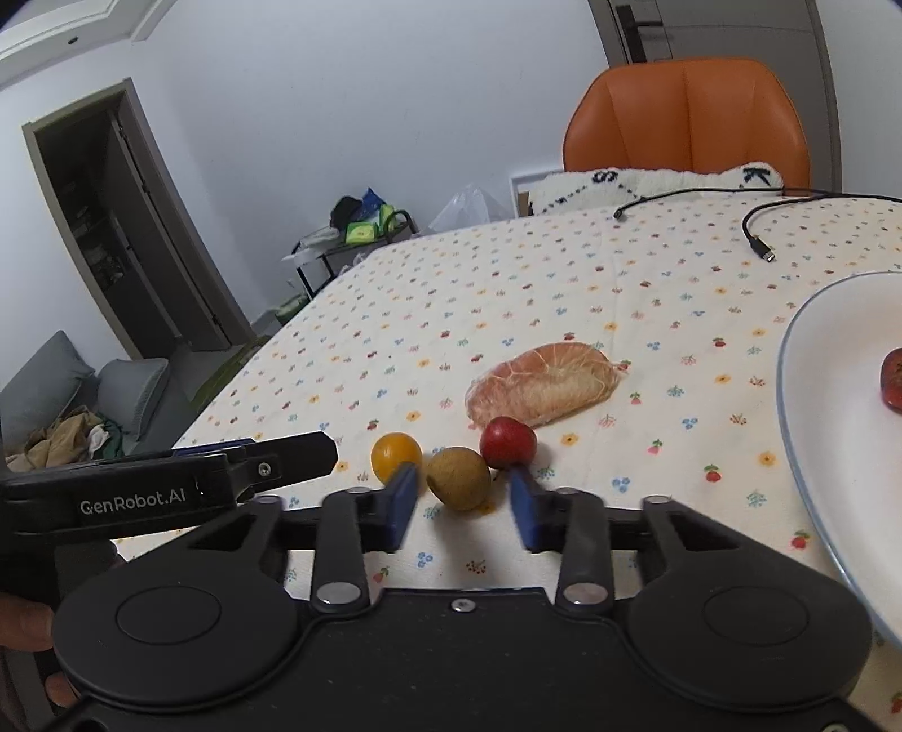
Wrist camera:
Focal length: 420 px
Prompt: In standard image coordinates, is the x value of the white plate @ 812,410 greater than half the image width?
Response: yes

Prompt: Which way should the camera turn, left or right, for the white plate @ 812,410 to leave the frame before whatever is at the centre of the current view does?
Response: left

